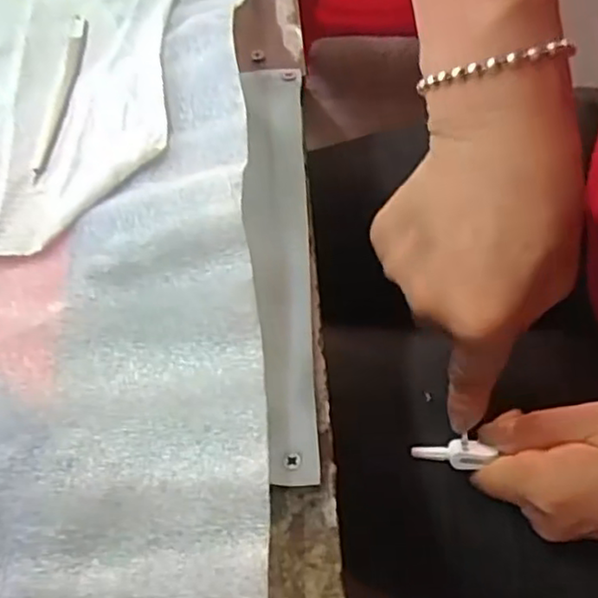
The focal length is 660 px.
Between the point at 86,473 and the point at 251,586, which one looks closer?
the point at 251,586

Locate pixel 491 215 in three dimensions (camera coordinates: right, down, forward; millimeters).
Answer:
(74, -32, 257)

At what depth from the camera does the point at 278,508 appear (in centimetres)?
22.4

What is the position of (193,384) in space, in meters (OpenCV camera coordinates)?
(-0.037, 0.030, 0.230)

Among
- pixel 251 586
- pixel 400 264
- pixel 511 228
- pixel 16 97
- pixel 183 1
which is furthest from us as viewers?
pixel 183 1

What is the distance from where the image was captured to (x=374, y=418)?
1.124 ft

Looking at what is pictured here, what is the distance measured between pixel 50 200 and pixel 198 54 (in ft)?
0.303

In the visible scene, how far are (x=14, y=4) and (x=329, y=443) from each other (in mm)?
286

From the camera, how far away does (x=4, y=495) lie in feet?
0.718

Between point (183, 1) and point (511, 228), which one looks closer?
point (511, 228)

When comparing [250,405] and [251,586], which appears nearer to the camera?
[251,586]

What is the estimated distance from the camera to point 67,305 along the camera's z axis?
0.253 m

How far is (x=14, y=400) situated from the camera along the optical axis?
236 mm

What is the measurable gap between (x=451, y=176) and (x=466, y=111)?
26mm

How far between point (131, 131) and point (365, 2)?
99.8 cm

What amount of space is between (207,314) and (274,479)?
0.207 ft

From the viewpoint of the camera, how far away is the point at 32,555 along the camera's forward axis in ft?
0.687

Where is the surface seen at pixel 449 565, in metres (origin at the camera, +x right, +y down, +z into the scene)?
(0.076, 0.135, 0.332)

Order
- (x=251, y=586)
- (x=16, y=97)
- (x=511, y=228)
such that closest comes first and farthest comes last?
(x=251, y=586) < (x=511, y=228) < (x=16, y=97)

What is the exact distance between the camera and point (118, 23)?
0.349m

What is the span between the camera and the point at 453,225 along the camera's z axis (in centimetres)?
26.6

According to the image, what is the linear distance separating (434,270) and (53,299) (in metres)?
0.151

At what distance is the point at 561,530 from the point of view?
303 mm
